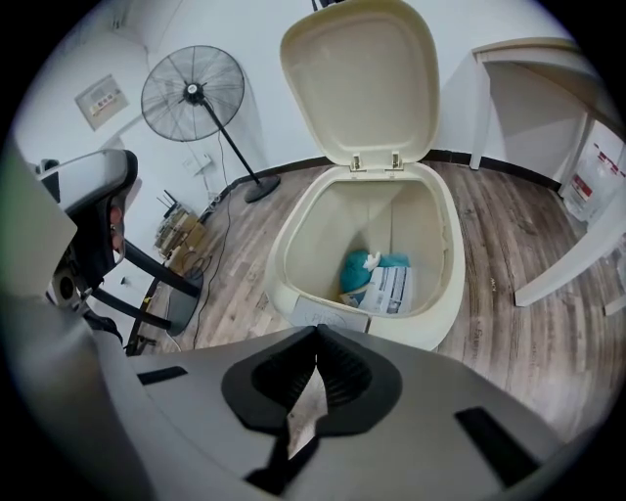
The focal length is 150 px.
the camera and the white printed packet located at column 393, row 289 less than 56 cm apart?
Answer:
yep
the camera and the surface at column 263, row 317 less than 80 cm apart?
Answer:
yep
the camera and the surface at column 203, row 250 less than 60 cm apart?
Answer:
nope
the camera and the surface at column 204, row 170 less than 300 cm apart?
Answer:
yep
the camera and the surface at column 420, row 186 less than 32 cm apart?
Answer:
yep
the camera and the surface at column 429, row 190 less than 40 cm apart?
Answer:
yep
